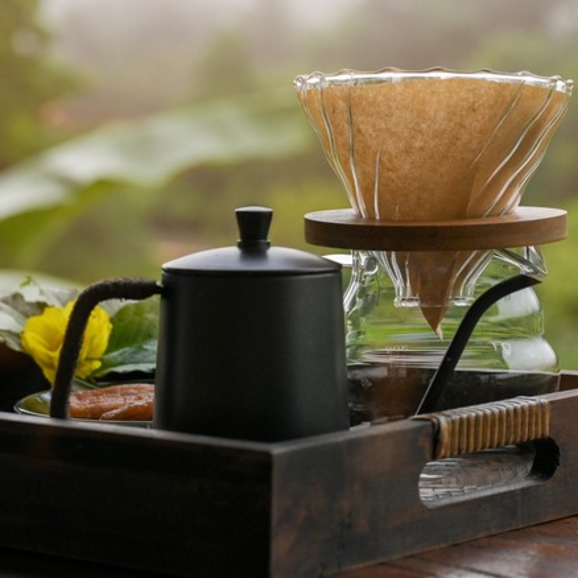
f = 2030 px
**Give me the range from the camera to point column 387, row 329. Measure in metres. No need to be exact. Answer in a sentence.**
The distance between the lens and point column 387, row 329 is 0.92 m.

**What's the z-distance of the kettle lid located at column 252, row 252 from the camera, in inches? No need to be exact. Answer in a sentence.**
The kettle lid located at column 252, row 252 sits 32 in from the camera.

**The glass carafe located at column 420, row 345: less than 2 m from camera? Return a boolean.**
True

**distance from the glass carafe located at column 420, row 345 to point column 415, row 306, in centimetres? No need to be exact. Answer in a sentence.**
Between the glass carafe located at column 420, row 345 and point column 415, row 306, the distance is 2 cm.

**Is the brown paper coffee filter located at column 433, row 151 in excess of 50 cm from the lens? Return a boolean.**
True

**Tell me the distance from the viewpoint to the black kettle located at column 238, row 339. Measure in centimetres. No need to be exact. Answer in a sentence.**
Relative to the camera, the black kettle located at column 238, row 339 sits at a depth of 81 cm.

